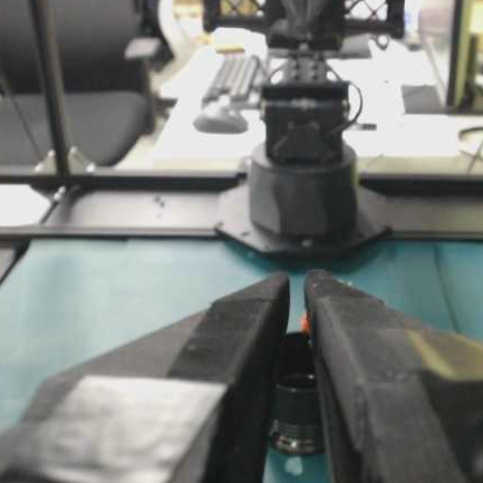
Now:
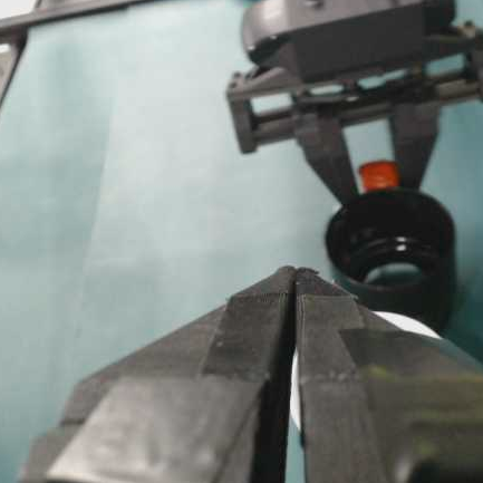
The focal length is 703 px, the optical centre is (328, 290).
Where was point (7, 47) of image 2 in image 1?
[5, 251]
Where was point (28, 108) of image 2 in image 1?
[13, 310]
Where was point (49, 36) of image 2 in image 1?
[50, 249]
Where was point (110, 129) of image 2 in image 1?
[88, 344]
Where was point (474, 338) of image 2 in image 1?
out of view
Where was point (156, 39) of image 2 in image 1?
[148, 271]
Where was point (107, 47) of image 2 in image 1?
[101, 269]
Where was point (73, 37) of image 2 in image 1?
[71, 254]
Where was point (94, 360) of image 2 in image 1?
out of view
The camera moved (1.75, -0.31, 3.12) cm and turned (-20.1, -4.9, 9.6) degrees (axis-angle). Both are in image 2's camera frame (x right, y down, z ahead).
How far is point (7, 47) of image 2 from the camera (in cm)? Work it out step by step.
Same point in image 1: (5, 251)
Lens distortion: too large to triangulate
Estimated depth ≈ 74.0 cm
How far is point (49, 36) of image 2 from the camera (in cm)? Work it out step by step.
Same point in image 1: (50, 249)
Lens distortion: too large to triangulate
Estimated depth ≈ 73.4 cm
